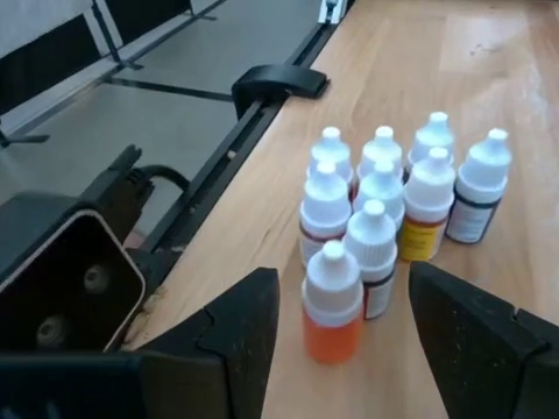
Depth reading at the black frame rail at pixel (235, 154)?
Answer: 8.3 in
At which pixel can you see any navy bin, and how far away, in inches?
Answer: I don't see any navy bin in this image.
